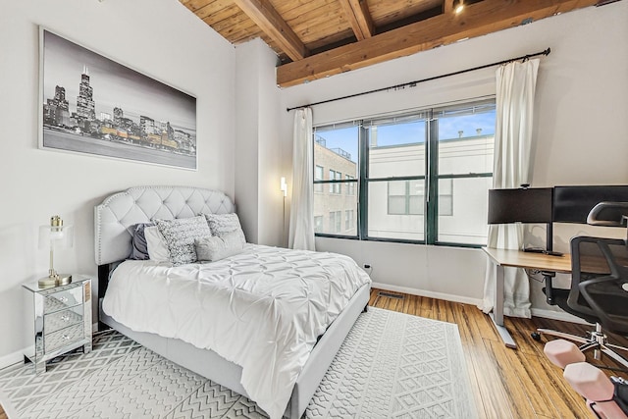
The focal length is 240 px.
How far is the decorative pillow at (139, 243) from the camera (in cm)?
226.4
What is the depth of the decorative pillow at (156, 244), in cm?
215.4
